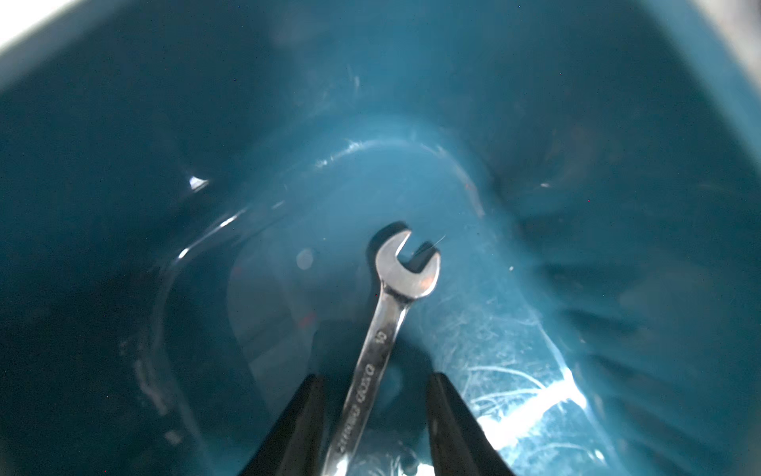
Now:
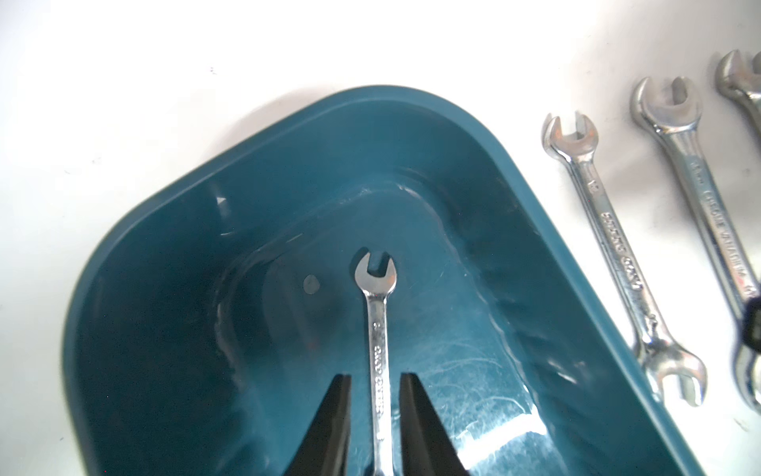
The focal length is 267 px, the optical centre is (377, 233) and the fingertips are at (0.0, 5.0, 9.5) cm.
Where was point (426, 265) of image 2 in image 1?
[456, 255]
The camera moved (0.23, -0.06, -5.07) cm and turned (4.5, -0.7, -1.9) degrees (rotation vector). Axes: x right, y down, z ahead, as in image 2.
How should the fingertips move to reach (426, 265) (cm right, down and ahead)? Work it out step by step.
Match in image 1: (456, 255)
Lens distortion: small
Without the rotation = (456, 255) rotated by (-4.5, 0.7, 1.9) degrees = (459, 279)
Parallax in x = 459 - 426 = 33 px
Pixels from centre = 459 - 377 = 82 px
Depth = (focal length × move right - pixels from centre × move ahead) / parallax = (267 × 0.23 - 82 × (-5.07)) / 33 = (61.41 - (-415.74)) / 33 = 477.15 / 33 = 14.5 cm
Right of the camera = (x - centre x) × depth / focal length = (426 - 377) × 14.5 / 267 = 2.7 cm
Down from the camera = (y - centre y) × depth / focal length = (265 - 233) × 14.5 / 267 = 1.7 cm
From the fingertips = (right, down, depth) - fingertips = (2.7, 1.7, 14.5) - (0.0, 5.0, 9.5) = (2.7, -3.3, 5.0) cm
Between the fingers? no
